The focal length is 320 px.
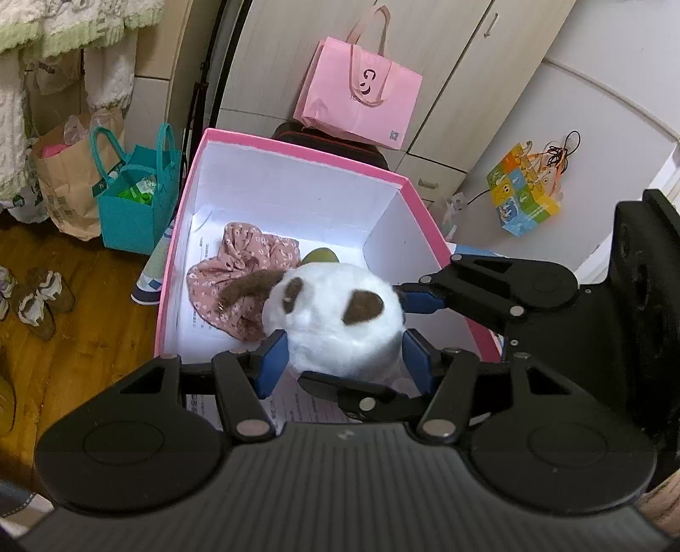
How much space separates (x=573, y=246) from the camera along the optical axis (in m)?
0.79

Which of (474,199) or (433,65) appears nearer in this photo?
(433,65)

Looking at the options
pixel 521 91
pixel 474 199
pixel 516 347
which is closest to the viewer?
pixel 516 347

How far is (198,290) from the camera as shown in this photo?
0.23m

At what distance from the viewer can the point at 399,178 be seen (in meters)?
0.31

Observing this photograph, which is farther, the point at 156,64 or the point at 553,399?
the point at 156,64

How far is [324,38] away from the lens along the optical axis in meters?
0.73

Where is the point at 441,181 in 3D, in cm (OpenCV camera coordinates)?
(42.1, -34.2, 128.6)

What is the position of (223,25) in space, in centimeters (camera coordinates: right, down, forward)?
(-40.0, -78.9, 78.3)

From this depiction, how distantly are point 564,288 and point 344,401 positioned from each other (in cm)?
12.8

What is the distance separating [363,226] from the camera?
0.35 m

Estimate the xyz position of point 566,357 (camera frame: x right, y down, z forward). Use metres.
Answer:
(0.100, 0.043, 0.111)

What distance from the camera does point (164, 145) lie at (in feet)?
2.65

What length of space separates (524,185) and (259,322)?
3.191ft

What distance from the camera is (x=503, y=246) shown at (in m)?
1.07

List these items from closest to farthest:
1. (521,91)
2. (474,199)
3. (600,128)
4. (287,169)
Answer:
(287,169) < (600,128) < (521,91) < (474,199)

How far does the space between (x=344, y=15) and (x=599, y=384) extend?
960 millimetres

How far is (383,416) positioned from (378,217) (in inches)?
9.98

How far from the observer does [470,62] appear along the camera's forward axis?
0.87 metres

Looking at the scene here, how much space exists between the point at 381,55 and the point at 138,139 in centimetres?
87.9

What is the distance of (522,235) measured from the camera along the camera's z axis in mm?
992

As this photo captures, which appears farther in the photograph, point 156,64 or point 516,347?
point 156,64

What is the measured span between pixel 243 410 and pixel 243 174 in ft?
0.80
